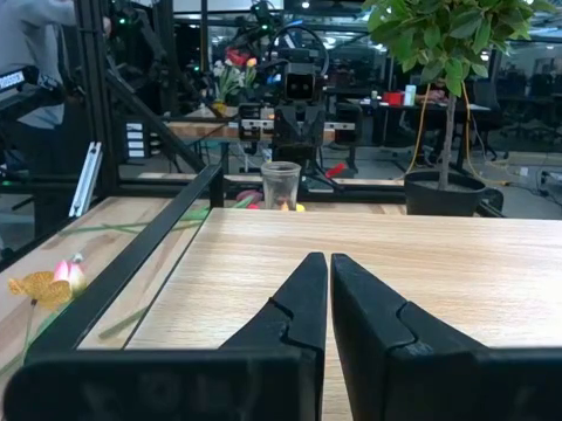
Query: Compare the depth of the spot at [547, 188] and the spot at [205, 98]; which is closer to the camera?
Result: the spot at [205, 98]
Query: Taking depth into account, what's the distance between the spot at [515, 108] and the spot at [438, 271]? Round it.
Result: 5.4 meters
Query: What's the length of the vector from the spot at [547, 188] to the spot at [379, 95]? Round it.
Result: 2.1 meters
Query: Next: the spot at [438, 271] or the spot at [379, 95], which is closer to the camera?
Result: the spot at [438, 271]
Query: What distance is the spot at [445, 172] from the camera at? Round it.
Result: 0.6 meters
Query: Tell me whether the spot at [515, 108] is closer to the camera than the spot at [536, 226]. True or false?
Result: false
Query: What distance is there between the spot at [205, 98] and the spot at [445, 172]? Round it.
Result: 1.7 meters
